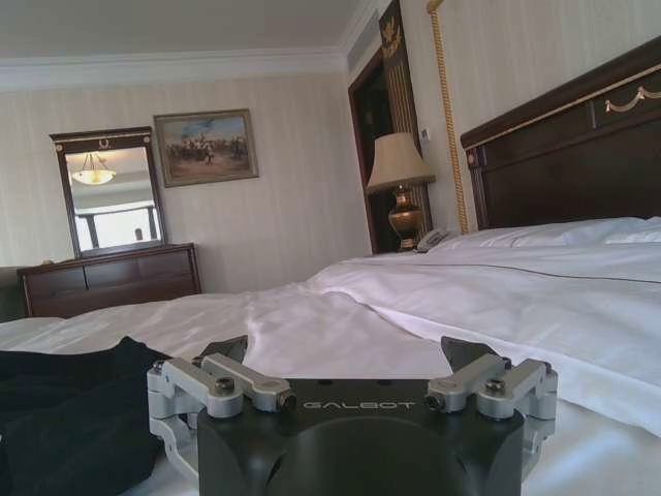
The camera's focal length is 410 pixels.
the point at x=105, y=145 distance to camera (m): 3.15
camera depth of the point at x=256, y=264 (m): 3.48
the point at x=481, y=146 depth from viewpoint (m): 1.96
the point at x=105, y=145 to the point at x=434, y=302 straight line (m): 3.30
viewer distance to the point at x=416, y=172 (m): 2.32
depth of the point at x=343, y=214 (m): 3.67
